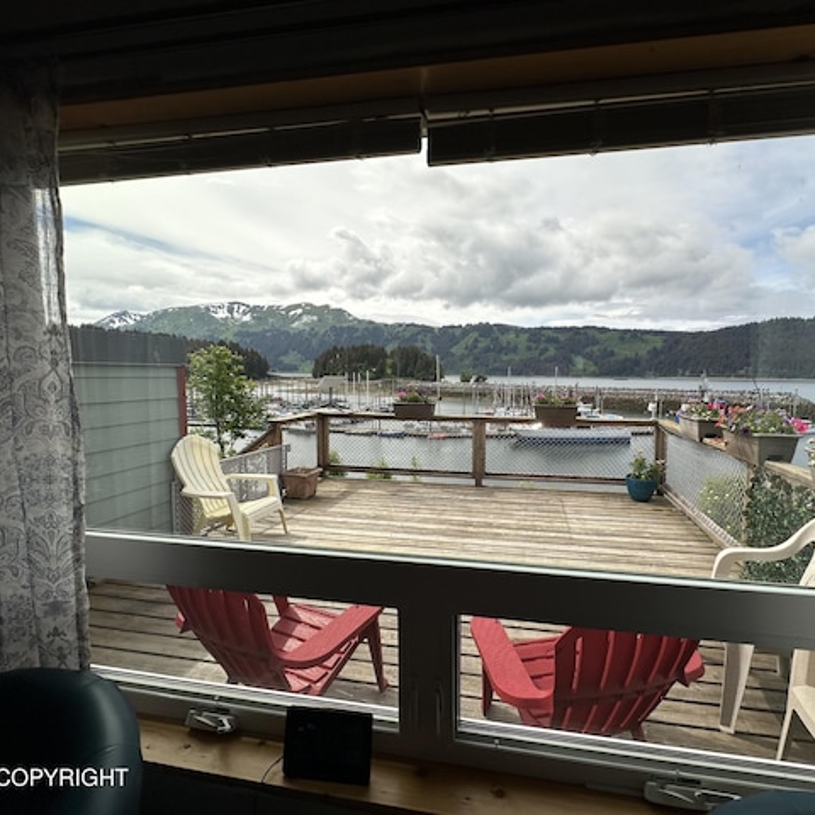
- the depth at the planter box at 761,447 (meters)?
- Its depth is about 3.41 metres.
